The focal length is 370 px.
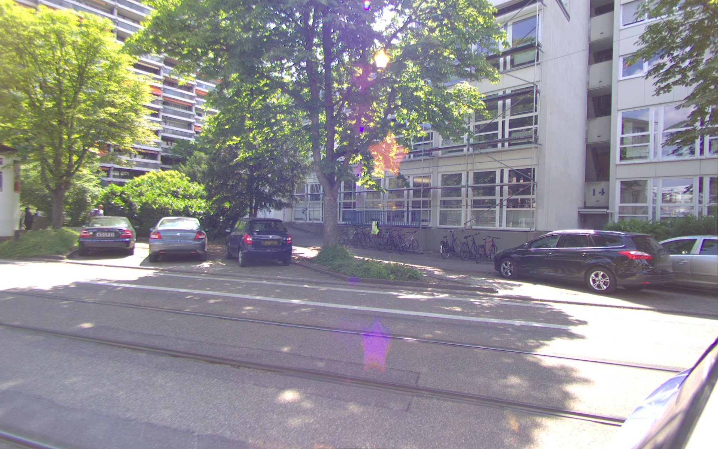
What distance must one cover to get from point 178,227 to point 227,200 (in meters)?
6.29

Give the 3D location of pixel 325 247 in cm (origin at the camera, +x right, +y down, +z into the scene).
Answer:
(-98, 88, 1249)

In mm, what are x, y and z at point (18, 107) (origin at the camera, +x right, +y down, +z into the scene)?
(-12417, -4022, 13719)

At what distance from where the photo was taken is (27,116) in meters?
13.7

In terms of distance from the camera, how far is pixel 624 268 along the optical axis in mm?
8535

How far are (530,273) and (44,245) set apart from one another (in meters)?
15.9

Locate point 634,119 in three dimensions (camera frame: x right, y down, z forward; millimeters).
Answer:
(16213, -5602, 21487)

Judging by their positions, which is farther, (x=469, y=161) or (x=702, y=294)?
(x=469, y=161)

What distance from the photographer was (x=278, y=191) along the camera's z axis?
58.6 ft

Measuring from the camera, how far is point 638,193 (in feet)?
77.3

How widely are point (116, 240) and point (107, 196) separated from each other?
1048 cm

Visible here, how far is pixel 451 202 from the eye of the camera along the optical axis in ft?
70.3

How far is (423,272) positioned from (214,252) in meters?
9.33

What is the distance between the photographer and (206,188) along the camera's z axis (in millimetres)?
17612

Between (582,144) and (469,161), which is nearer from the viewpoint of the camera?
(469,161)

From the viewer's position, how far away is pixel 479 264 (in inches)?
571

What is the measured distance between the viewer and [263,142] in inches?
681

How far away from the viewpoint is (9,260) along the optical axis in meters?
11.6

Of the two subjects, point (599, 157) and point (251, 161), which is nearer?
point (251, 161)

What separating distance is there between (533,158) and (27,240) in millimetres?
20800

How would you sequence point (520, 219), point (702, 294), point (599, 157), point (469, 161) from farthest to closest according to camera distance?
point (599, 157) → point (469, 161) → point (520, 219) → point (702, 294)

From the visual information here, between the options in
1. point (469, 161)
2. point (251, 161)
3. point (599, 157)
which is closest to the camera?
point (251, 161)

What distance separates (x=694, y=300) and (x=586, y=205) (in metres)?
15.9
